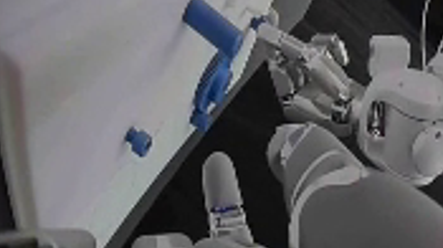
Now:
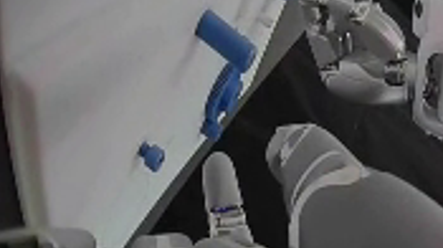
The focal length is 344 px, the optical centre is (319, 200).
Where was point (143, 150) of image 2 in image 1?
[130, 135]
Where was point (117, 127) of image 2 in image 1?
[105, 111]
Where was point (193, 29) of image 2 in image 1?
[181, 14]
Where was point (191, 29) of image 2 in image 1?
[178, 14]
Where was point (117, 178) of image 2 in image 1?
[105, 163]
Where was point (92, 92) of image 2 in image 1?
[79, 73]
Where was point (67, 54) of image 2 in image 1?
[54, 33]
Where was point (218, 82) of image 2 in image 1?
[208, 71]
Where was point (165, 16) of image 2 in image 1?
[153, 0]
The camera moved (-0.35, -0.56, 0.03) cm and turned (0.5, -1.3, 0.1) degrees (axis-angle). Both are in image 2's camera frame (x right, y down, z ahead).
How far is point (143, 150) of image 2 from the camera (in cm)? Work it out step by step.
In image 1: (130, 135)
Lens distortion: too large to triangulate
Depth ~ 19.8 cm
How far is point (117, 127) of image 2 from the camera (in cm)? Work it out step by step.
In image 1: (105, 111)
Lens distortion: too large to triangulate
Depth ~ 15.8 cm
